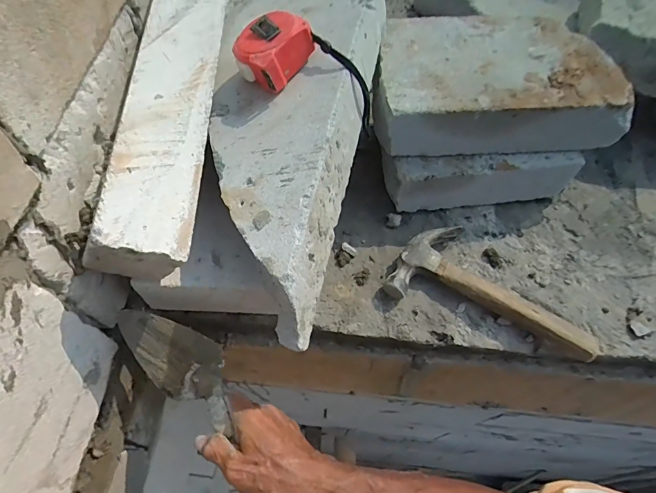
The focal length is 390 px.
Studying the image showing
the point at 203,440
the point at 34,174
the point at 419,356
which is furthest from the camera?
the point at 419,356

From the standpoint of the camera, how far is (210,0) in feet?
1.530

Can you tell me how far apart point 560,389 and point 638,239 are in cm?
24.5

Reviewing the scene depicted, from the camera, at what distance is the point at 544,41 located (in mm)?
548

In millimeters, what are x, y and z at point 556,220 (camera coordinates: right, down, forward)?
(336, -38, 585)

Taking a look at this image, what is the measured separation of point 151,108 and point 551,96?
0.458 meters

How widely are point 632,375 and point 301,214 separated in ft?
1.624

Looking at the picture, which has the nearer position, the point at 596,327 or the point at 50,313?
the point at 50,313

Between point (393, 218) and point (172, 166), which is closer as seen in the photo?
point (172, 166)

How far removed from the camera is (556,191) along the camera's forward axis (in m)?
0.595

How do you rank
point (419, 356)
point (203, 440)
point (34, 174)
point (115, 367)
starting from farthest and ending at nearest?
point (419, 356)
point (115, 367)
point (203, 440)
point (34, 174)

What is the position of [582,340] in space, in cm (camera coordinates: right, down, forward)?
(29.0, 10.7, 45.3)

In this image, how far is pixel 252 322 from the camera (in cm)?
49.0

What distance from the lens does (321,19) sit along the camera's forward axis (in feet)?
1.539

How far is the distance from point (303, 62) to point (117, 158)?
8.62 inches

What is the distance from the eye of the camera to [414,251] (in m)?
0.509

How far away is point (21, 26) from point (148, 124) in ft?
0.359

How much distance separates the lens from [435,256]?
50.6 centimetres

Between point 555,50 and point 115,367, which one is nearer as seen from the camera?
point 115,367

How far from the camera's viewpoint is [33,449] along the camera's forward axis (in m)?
0.327

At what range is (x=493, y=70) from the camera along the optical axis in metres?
0.508

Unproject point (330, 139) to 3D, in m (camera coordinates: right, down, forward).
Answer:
(0.002, -0.102, 0.374)

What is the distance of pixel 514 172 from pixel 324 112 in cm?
29.1
